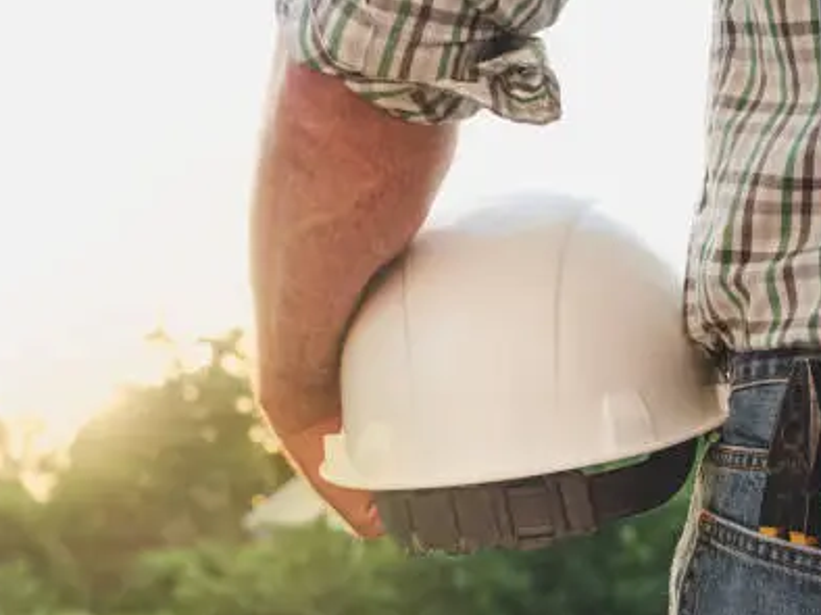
The width of the white hard hat located at <519, 378> is 0.23 meters.
The vector from the white hard hat located at <519, 378> to the shirt cuff located at <403, 40> has a length of 0.21 meters.
From the viewpoint of this photo, the shirt cuff located at <403, 40> is 1.29 meters away.
